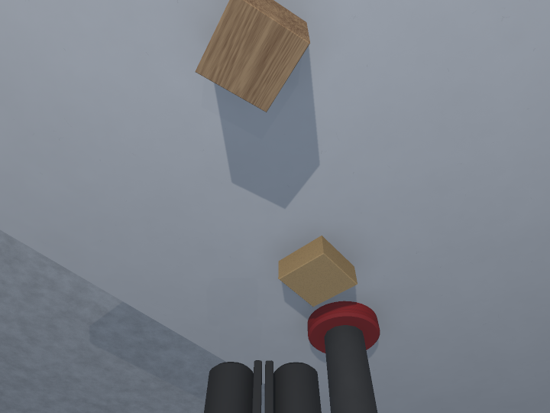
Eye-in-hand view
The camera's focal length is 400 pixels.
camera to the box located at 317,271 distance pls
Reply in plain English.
16.4 inches, roughly.
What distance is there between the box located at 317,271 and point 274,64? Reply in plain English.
Close to 9.0 inches.
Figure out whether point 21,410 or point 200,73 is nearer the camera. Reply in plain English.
Point 200,73, it seems.
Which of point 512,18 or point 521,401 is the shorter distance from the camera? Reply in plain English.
The nearer one is point 512,18.
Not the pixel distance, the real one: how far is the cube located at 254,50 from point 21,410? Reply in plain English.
It's about 101.8 inches.
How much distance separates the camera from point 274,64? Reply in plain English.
Roughly 10.2 inches from the viewpoint.
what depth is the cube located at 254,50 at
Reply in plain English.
Maybe 10.0 inches.
